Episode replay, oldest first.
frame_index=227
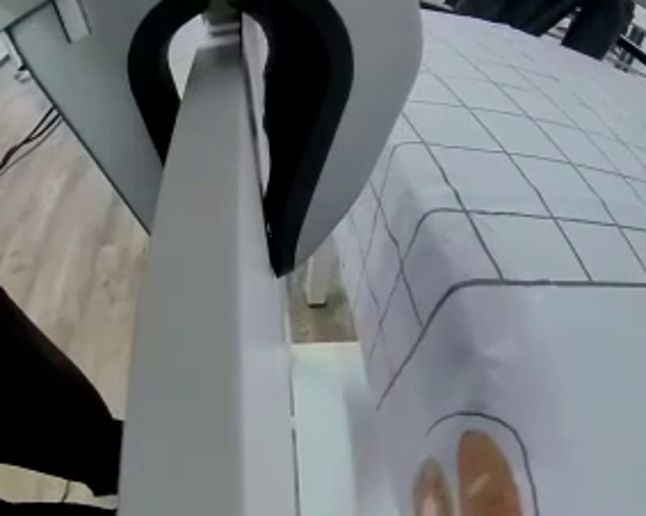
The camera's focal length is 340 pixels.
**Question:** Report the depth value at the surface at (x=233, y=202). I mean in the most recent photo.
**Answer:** around 0.082 meters

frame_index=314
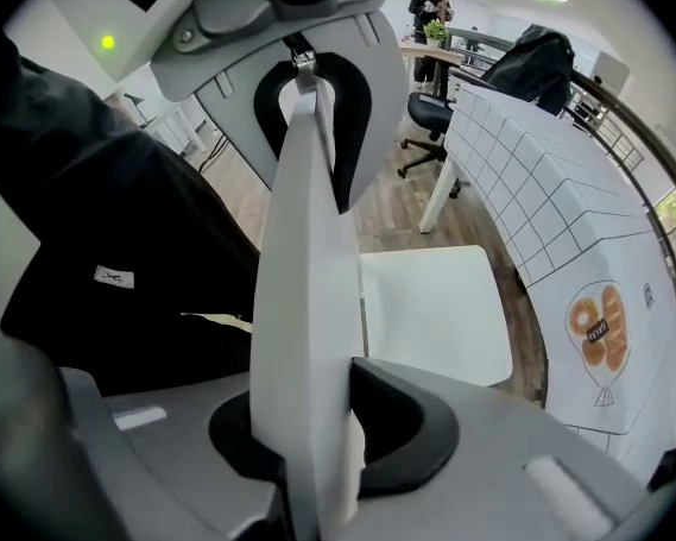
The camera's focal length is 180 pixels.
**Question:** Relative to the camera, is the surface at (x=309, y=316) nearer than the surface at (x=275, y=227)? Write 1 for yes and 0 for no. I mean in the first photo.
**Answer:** 0

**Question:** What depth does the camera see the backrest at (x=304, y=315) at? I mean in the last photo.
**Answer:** around 0.048 meters

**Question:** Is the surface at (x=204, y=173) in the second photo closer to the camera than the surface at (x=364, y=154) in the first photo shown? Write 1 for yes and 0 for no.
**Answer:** 0

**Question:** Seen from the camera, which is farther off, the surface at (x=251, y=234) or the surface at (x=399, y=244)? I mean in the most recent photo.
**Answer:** the surface at (x=251, y=234)

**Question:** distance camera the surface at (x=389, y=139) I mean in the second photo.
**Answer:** around 0.083 meters

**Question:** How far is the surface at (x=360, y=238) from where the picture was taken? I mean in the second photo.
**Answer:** around 1.023 meters

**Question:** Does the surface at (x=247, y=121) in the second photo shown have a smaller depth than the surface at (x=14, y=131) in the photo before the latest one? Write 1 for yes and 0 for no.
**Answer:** 1

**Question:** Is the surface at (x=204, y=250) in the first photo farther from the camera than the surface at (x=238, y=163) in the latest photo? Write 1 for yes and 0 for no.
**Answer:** 0

